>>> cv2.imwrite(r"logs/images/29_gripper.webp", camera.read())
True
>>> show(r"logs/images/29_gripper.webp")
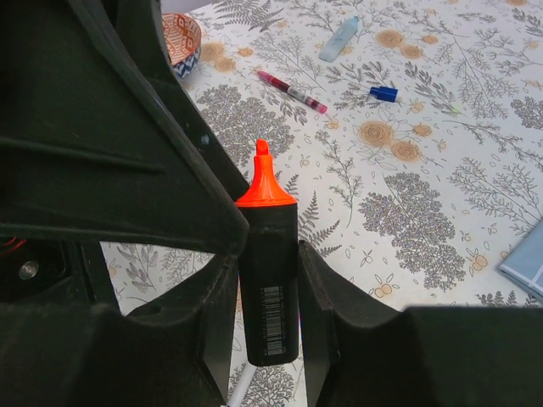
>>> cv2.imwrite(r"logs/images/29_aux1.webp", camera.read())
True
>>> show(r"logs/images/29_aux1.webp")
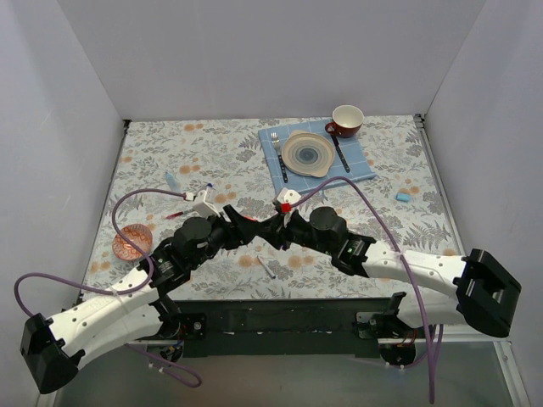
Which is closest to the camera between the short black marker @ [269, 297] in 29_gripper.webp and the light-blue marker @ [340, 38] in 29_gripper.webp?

The short black marker

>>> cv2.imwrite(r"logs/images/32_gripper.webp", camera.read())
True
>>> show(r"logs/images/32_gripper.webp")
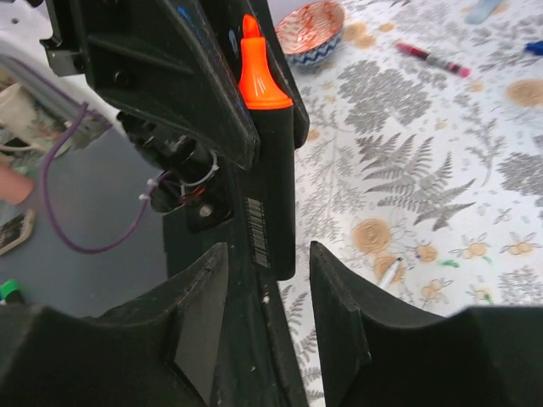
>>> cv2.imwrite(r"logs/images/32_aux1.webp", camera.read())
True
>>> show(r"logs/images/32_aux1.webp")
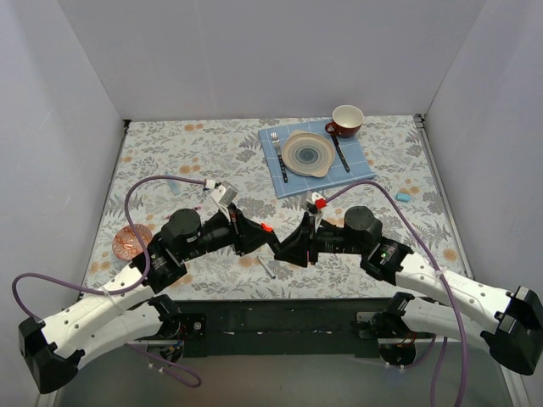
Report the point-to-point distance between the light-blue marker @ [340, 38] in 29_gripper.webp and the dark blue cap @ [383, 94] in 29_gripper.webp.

Roughly 115 millimeters

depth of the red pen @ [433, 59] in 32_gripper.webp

Roughly 430 millimeters

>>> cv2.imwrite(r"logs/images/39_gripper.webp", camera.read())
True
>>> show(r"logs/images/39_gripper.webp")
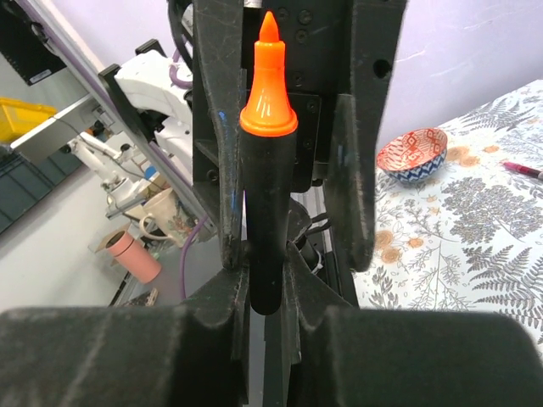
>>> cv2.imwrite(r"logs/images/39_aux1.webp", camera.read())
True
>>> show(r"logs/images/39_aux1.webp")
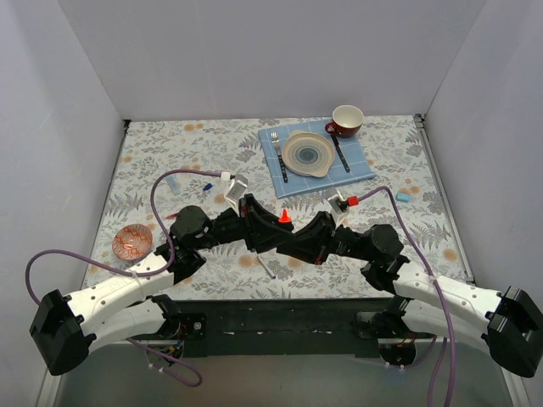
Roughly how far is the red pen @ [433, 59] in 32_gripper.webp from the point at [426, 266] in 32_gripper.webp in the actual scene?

Roughly 280 millimeters

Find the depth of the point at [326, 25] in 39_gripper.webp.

Roughly 133 millimeters

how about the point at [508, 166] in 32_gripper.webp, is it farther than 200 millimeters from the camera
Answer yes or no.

Yes

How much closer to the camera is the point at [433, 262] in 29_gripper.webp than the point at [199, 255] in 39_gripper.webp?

488 millimeters

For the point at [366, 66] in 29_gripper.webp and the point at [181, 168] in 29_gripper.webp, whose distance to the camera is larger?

The point at [366, 66] in 29_gripper.webp

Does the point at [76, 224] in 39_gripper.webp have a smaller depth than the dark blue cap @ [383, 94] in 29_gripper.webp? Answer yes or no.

No

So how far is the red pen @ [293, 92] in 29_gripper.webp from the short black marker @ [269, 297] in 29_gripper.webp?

Roughly 344 millimeters

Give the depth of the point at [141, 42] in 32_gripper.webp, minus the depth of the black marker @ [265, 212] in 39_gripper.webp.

23 millimeters

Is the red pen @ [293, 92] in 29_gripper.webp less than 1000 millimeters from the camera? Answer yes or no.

Yes

